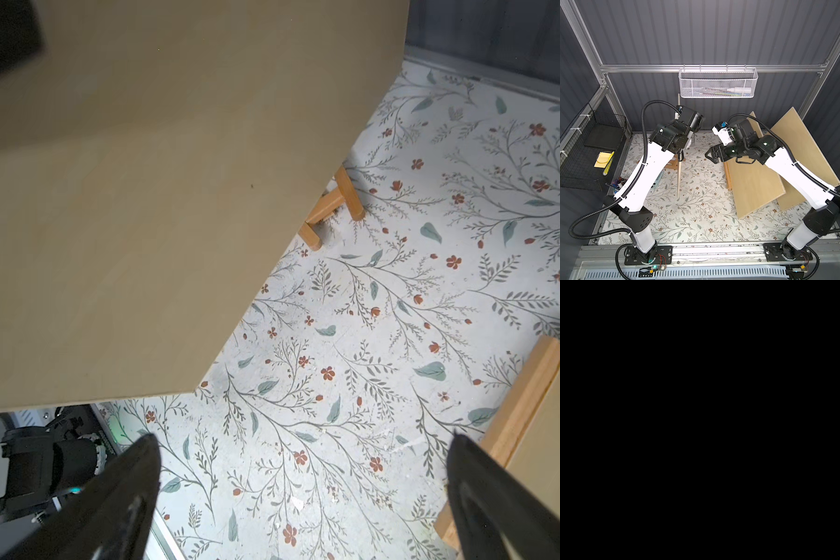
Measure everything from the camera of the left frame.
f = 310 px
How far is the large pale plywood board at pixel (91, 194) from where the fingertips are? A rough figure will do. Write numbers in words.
five inches
